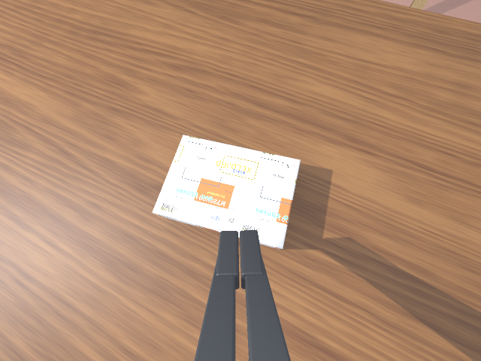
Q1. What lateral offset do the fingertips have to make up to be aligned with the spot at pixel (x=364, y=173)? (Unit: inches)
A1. right: 3.6

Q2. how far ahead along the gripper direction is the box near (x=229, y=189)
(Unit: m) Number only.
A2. 0.038

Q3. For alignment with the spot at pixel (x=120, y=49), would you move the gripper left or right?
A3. left

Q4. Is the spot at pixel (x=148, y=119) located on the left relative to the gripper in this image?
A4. yes

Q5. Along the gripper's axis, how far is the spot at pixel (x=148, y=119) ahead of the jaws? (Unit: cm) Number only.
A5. 10.8

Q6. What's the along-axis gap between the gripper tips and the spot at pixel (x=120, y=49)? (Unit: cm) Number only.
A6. 16.9

